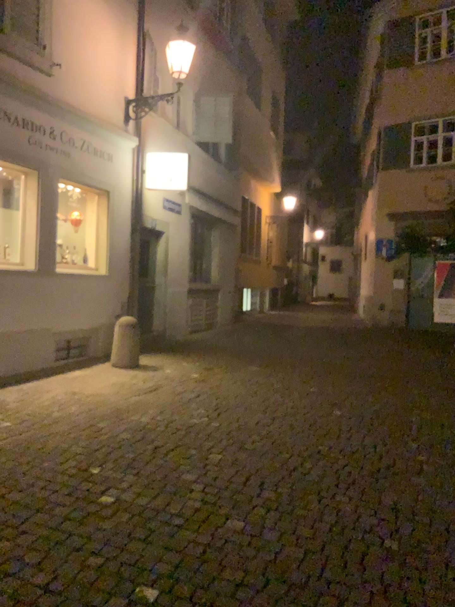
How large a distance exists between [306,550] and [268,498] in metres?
0.59

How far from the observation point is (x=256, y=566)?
2.57 metres

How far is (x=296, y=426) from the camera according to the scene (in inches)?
190

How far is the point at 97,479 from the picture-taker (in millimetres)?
3414

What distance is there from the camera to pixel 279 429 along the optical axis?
4723 mm

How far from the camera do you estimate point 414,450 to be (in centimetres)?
441

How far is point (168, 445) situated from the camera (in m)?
4.10

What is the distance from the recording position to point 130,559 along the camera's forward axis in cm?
255

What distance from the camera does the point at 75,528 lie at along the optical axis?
9.19 feet

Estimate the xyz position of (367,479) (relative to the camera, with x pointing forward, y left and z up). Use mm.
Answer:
(3736, -1032, -1335)

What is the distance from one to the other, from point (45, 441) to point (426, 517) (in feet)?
9.25

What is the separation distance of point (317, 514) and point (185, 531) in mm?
844

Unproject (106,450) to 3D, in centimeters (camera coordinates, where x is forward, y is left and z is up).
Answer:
(390, 92, -118)

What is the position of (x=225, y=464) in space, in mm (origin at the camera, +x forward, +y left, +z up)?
(3820, 11, -1259)

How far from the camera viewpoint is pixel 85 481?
3369mm
